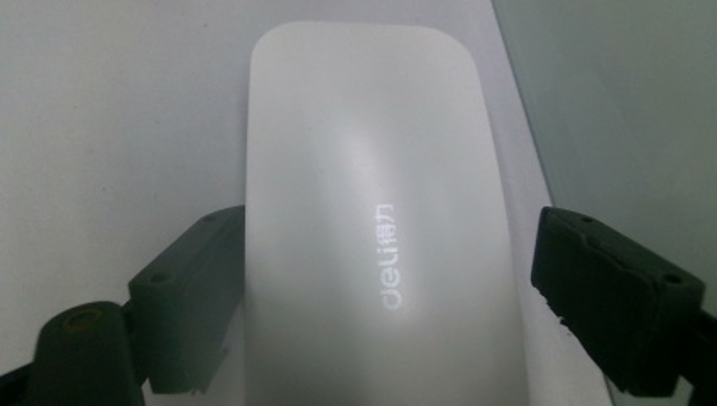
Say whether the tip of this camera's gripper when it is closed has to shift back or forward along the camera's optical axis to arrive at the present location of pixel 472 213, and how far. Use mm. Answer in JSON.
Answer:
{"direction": "back", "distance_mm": 32}

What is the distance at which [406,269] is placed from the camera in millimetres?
75

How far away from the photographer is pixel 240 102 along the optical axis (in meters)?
0.12

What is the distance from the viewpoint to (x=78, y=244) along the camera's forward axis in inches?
4.01

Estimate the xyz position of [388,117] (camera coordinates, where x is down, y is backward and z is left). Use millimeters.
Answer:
(-19, -83, -7)

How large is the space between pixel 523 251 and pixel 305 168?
79 millimetres

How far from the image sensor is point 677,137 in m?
0.09

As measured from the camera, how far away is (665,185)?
0.313 feet

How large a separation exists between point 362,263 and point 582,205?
81 millimetres

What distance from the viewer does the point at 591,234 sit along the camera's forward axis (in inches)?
2.88

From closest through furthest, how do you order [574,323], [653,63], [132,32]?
1. [574,323]
2. [653,63]
3. [132,32]

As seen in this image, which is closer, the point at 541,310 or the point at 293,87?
the point at 293,87

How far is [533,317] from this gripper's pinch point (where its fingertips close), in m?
0.05

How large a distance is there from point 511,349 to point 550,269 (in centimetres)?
2.0

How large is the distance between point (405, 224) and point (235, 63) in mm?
83

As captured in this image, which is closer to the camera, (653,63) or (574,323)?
(574,323)

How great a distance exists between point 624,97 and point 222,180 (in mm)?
118

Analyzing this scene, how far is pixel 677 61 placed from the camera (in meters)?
0.09

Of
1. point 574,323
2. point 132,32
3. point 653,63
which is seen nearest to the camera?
point 574,323

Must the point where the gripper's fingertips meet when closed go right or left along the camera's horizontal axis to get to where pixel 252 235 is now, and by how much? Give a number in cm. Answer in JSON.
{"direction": "left", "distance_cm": 3.0}

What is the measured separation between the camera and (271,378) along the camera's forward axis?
70 millimetres

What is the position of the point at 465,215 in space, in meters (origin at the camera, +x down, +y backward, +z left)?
(0.003, -0.079, -0.023)

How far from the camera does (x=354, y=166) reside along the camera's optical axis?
0.258 ft

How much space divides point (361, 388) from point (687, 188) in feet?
0.31

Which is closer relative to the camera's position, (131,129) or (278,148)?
(278,148)

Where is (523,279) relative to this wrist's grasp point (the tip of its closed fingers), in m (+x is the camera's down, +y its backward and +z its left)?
(0.018, -0.003, -0.043)

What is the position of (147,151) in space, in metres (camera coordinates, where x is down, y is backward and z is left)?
(-0.015, -0.110, 0.063)
